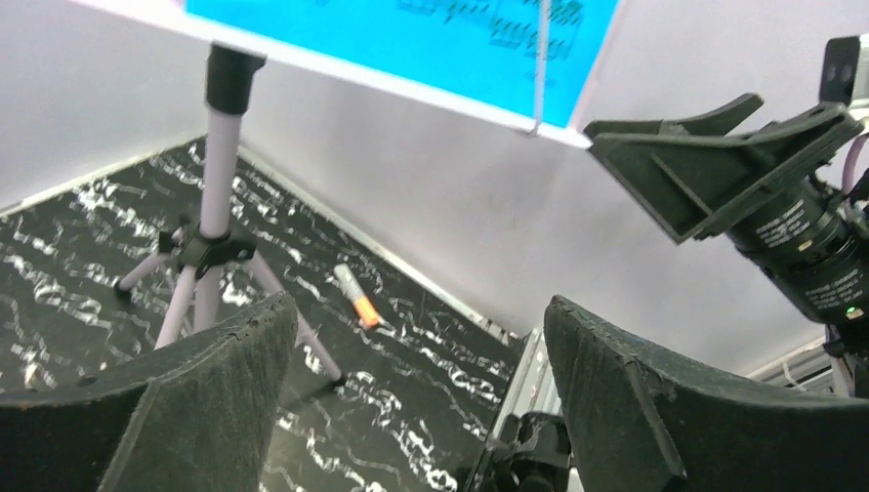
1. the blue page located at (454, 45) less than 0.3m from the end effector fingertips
yes
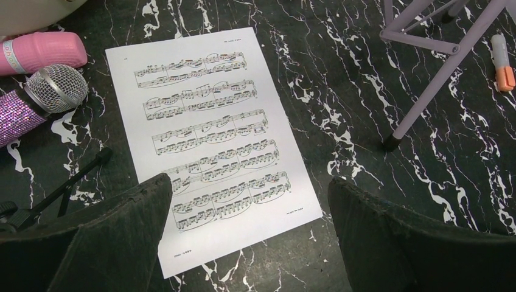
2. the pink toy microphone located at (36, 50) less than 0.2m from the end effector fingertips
no
